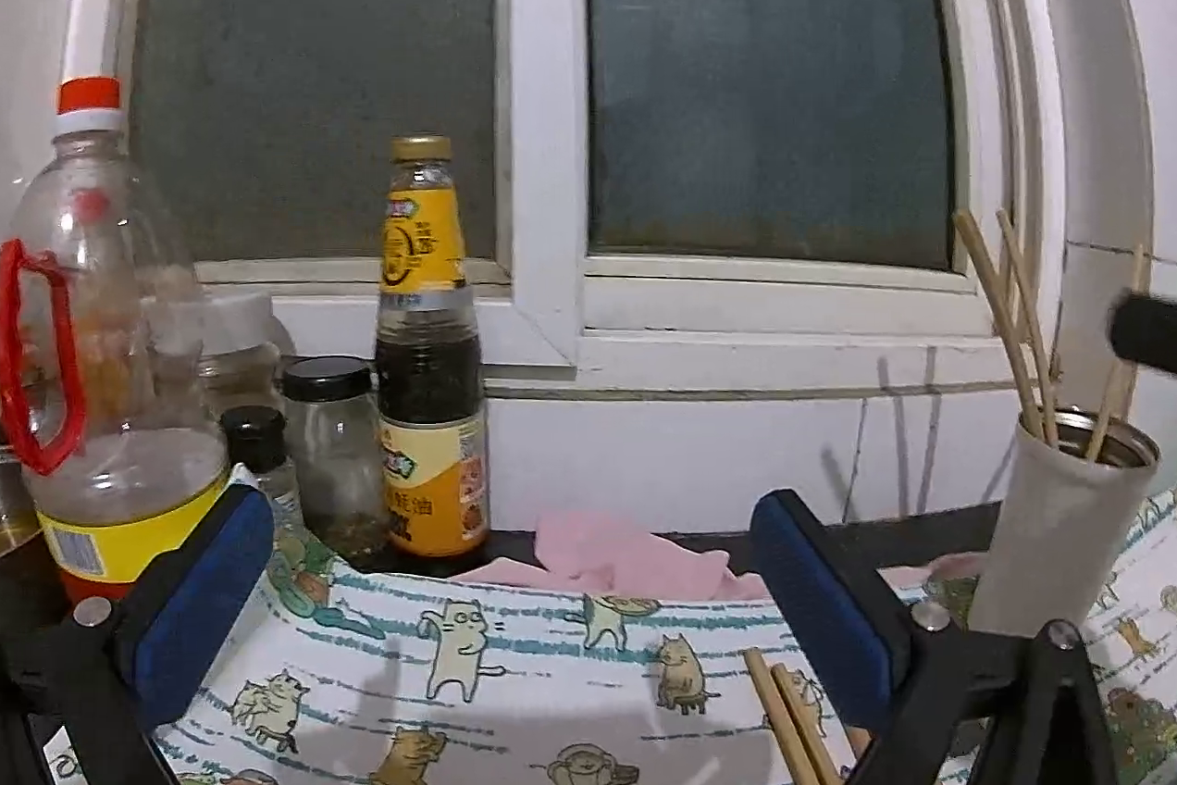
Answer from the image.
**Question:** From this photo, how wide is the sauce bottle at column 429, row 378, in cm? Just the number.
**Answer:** 5.6

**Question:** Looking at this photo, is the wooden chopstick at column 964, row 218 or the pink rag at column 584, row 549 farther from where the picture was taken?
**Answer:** pink rag

